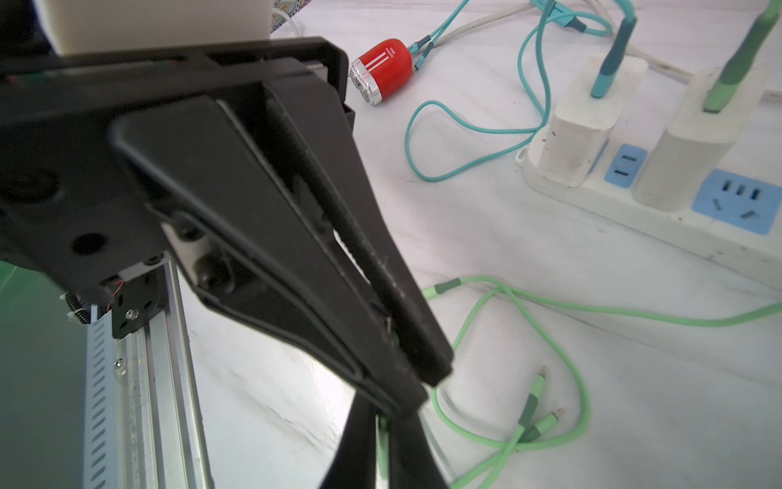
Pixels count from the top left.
What is the fingertip distance to the white charger block at column 585, row 119? Give it in cm.
About 17.3 centimeters

What is the fingertip distance to the power strip at column 699, row 231? Give it in cm.
About 21.3 centimeters

